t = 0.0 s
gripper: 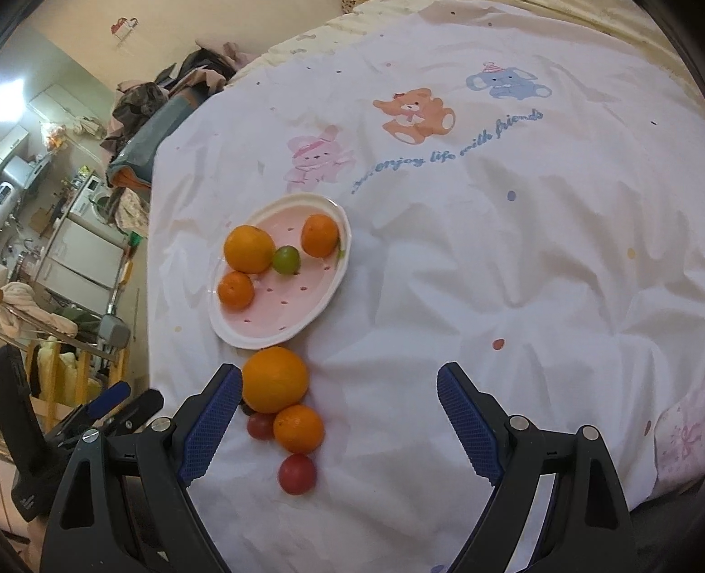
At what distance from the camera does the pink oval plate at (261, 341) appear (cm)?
25.8 centimetres.

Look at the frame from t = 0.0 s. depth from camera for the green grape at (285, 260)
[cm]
29.8 centimetres.

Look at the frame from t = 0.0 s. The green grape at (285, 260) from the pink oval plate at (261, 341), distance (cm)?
9.3 centimetres.

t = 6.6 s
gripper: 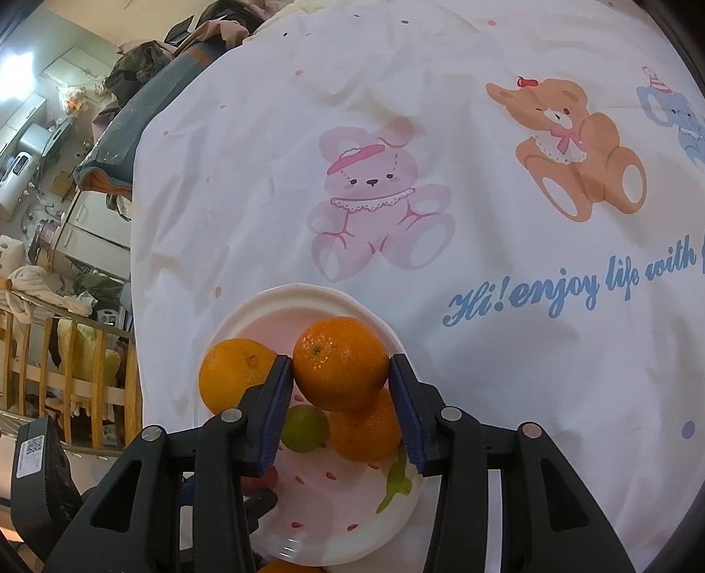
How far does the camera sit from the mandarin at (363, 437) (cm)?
12.1 centimetres.

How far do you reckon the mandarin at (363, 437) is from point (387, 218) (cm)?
13.8 centimetres.

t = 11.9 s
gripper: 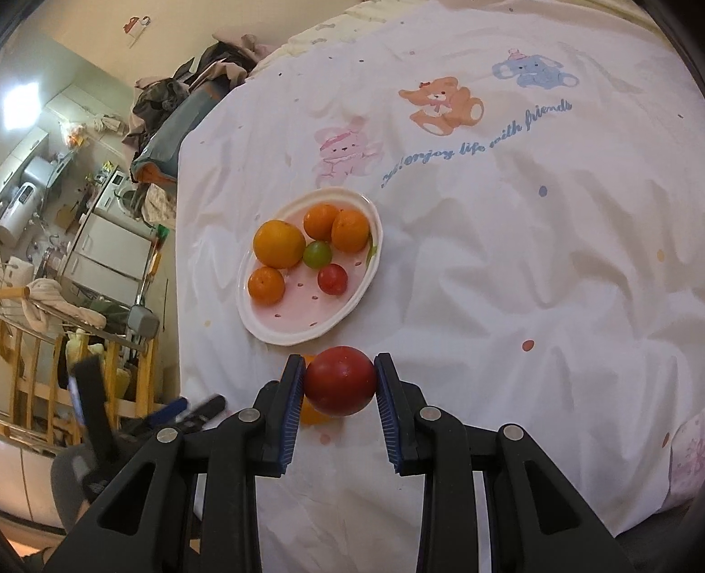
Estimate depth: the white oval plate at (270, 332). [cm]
28.8 centimetres.

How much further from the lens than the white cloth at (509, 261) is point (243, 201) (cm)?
23.3 centimetres.

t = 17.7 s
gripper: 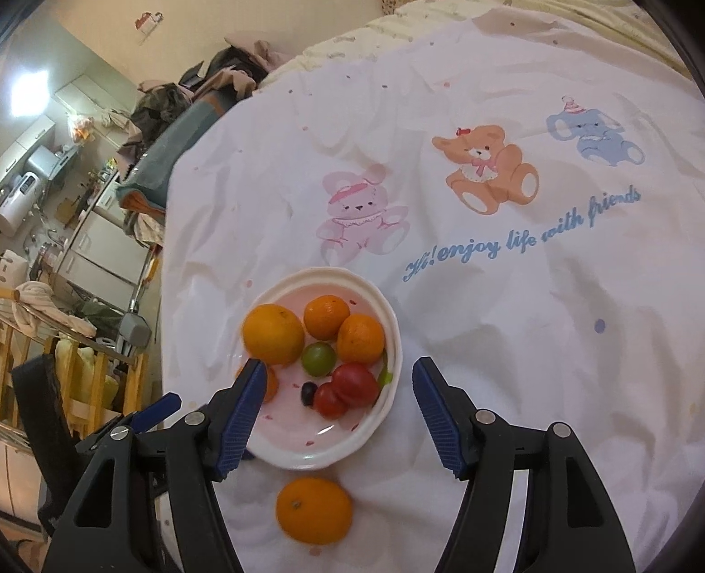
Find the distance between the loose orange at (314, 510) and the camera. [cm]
16.1 centimetres.

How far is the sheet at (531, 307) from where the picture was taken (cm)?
18.2 centimetres.

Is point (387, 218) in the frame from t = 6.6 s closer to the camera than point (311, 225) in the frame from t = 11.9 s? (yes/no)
Yes.

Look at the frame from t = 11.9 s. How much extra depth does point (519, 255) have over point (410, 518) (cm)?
5.6 centimetres.

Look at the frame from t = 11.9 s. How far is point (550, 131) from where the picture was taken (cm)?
20.3 centimetres.

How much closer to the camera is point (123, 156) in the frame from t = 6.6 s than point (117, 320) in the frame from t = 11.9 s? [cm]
136.0 centimetres.

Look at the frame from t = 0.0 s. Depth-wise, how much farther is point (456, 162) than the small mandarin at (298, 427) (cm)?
7.6 centimetres.

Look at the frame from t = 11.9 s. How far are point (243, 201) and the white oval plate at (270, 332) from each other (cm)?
26.4 centimetres.

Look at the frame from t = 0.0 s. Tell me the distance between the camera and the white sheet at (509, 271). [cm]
20.8 centimetres.

